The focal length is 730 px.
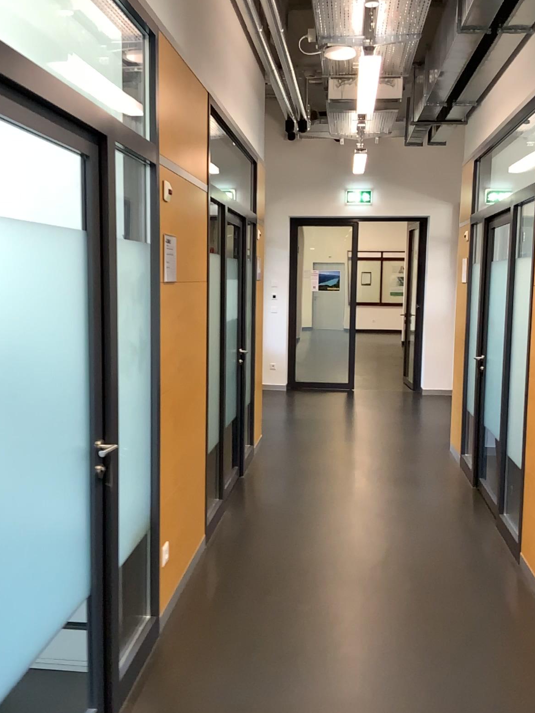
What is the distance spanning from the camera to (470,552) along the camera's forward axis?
4.22 metres

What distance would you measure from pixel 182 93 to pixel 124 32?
0.71 meters

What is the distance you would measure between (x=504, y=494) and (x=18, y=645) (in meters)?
3.50

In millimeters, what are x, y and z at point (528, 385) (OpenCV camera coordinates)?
(1363, 148, 3781)

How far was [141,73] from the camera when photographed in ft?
9.53

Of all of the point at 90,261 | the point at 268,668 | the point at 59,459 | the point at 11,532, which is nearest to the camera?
the point at 11,532

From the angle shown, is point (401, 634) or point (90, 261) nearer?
point (90, 261)

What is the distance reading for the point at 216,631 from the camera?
129 inches

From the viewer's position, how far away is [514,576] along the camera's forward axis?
3.86m

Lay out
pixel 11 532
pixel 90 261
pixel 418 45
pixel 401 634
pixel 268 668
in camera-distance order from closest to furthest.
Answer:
pixel 11 532 → pixel 90 261 → pixel 268 668 → pixel 401 634 → pixel 418 45

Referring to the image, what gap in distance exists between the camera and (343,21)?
15.2 feet

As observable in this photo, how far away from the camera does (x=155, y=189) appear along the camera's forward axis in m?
3.06

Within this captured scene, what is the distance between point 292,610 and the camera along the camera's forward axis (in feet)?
11.4

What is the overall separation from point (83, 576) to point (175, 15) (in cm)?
252

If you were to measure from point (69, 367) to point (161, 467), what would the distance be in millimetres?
1294

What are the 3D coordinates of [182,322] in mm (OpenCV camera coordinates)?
(-428, -168, 3657)

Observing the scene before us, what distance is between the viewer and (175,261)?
3.52 meters

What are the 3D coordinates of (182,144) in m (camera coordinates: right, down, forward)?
(-0.42, -1.04, 3.57)

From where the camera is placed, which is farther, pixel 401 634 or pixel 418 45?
pixel 418 45

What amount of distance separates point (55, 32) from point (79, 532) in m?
2.41

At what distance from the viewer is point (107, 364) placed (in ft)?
8.56

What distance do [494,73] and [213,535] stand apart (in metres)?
3.49
